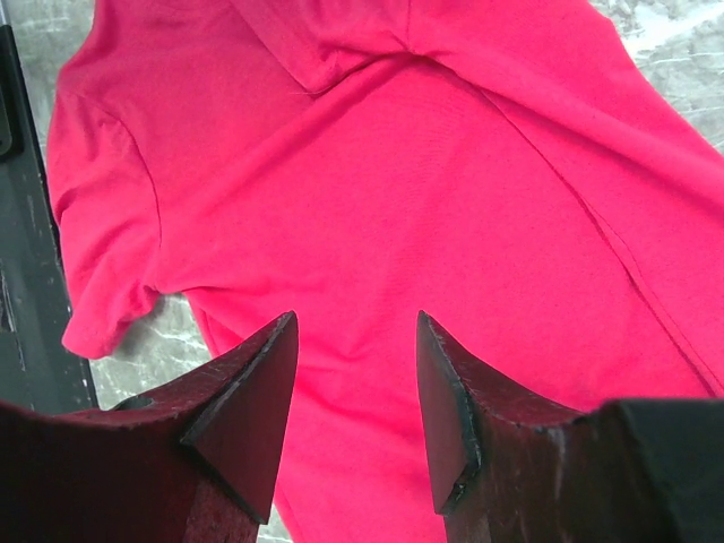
range to the surface at (663, 195) ... 22.8 centimetres
depth to the surface at (190, 444) ... 6.3 centimetres
sensor-to-surface at (451, 261) distance ... 26.5 centimetres
camera-to-surface at (198, 48) distance ... 32.5 centimetres
how much farther the surface at (113, 315) is than the surface at (367, 235) ... 4.6 centimetres
